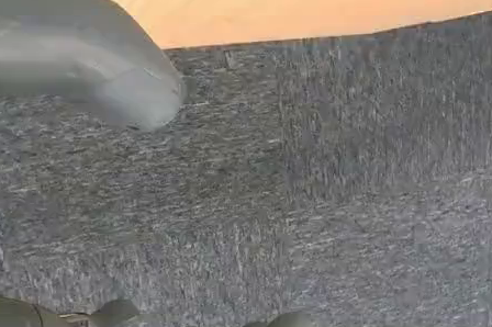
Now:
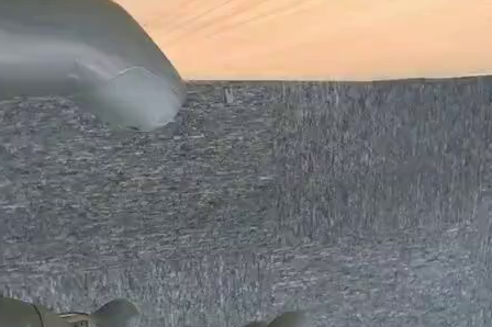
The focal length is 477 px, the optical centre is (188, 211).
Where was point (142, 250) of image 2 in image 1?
[156, 224]
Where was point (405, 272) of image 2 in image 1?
[422, 226]
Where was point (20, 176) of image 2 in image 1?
[28, 158]
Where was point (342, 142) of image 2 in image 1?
[348, 98]
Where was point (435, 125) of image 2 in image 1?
[441, 73]
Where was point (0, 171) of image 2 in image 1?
[8, 155]
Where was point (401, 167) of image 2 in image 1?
[410, 119]
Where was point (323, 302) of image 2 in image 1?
[341, 262]
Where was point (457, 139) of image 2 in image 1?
[465, 86]
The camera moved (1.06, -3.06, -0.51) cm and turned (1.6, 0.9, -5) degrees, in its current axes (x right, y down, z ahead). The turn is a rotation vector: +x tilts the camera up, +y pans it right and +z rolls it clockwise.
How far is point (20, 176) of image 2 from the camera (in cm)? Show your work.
In image 1: (28, 158)
Lens distortion: small
Corrected for the turn = (28, 158) rotated by (-1.6, -0.9, 5) degrees = (25, 157)
Shift in y = 157 - 176 = -19 px
Pixels from centre = 157 - 211 = -54 px
Depth = (focal length * move down - pixels from centre * move ahead) / shift = (477 * (-3.06) - (-54) * (-0.51)) / (-19) = (-1459.62 - 27.54) / (-19) = -1487.16 / (-19) = 78.3 cm
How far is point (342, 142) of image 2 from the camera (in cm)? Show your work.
In image 1: (348, 98)
Lens distortion: small
Corrected for the turn = (348, 98) rotated by (-1.6, -0.9, 5) degrees = (347, 126)
Shift in y = 126 - 142 = -16 px
Pixels from centre = 126 - 211 = -85 px
Depth = (focal length * move down - pixels from centre * move ahead) / shift = (477 * (-3.06) - (-85) * (-0.51)) / (-16) = (-1459.62 - 43.35) / (-16) = -1502.97 / (-16) = 93.9 cm
